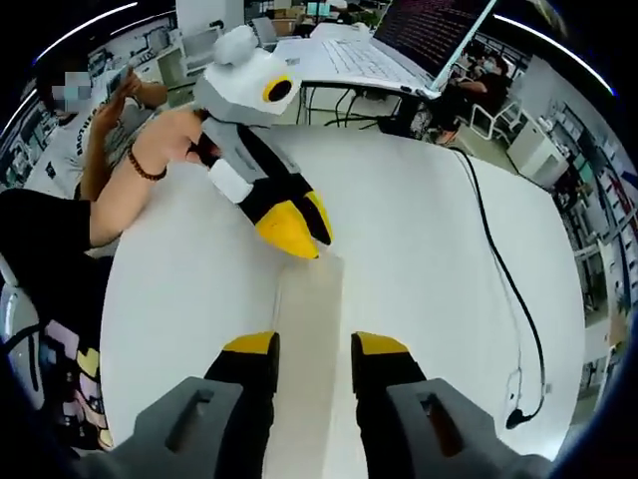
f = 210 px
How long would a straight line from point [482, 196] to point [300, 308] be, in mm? ~372 mm
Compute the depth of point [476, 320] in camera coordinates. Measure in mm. ~195 mm
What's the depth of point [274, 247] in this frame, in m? ~0.220 m
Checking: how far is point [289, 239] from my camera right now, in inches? ~6.7 in
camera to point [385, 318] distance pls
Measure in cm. ~19.4 cm
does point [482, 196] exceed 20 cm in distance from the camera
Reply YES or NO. YES
